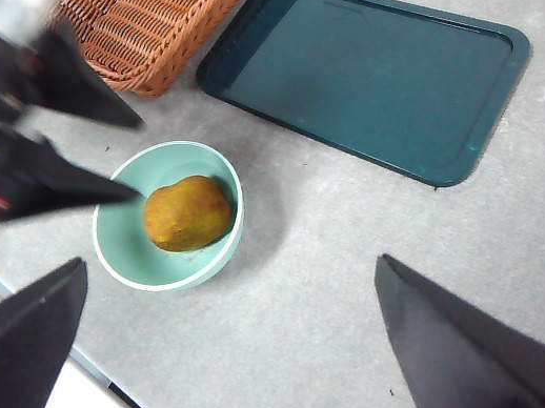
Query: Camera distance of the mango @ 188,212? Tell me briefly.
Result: The mango @ 188,212 sits 36.1 centimeters from the camera.
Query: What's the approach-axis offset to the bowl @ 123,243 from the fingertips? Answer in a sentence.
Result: Ignoring sideways offset, the bowl @ 123,243 is ahead of the fingertips along the gripper's axis by 21.6 centimeters.
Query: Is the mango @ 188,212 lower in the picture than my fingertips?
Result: No.
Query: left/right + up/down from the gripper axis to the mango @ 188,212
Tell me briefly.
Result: It's 3.3 centimeters left and 9.8 centimeters down.
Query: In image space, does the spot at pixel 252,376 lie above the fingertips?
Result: No.
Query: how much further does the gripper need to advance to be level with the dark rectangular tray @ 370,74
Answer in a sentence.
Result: Ignoring sideways offset, the dark rectangular tray @ 370,74 is ahead of the fingertips along the gripper's axis by 32.0 centimeters.
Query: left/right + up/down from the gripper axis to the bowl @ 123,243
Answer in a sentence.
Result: It's 8.4 centimeters left and 12.4 centimeters down in the gripper's frame.
